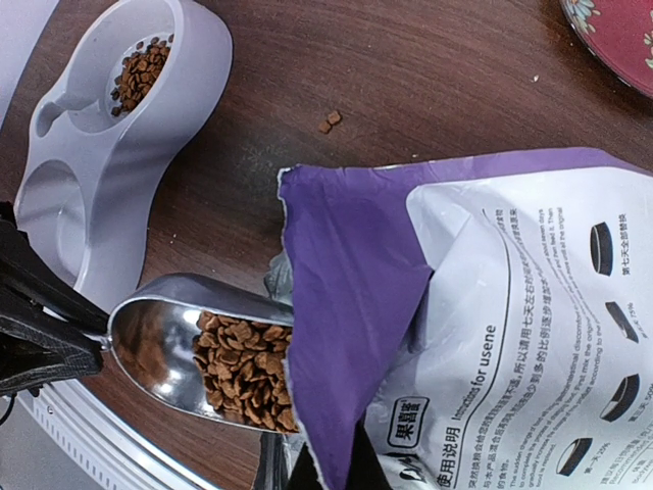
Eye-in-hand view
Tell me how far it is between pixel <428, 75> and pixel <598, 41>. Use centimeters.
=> 15.0 centimeters
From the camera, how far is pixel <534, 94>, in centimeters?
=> 20.2 centimeters
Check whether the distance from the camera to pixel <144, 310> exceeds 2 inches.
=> yes
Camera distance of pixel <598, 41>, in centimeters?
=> 18.0 centimeters
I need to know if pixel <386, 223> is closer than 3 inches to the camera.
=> no
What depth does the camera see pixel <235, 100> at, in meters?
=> 0.241 meters
